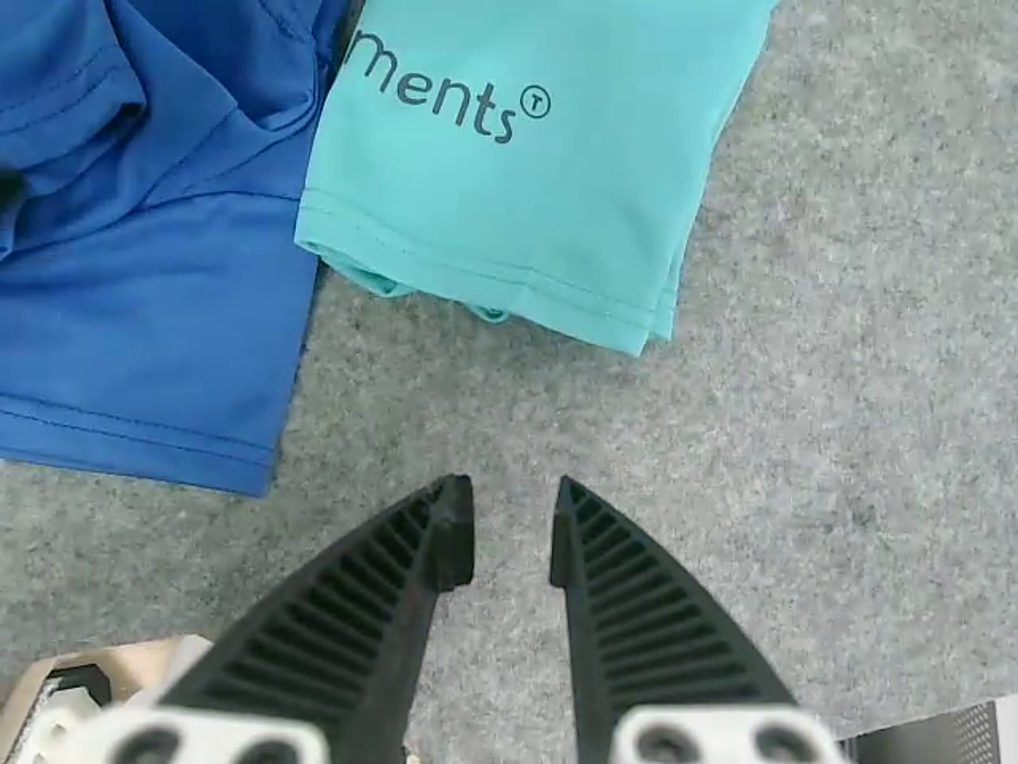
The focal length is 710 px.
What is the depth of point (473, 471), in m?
0.272
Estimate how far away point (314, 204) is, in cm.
22.4
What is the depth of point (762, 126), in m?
0.302
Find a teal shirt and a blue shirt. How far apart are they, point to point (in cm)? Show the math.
Teal shirt: pixel (525, 177), depth ≈ 25.2 cm
Blue shirt: pixel (142, 317), depth ≈ 23.8 cm
Gap across the image ≈ 13.7 cm
Depth gap = 25.2 - 23.8 = 1.4 cm
Distance = √(gap across the image² + depth gap²) = √(13.7² + 1.4²) = 13.8 cm
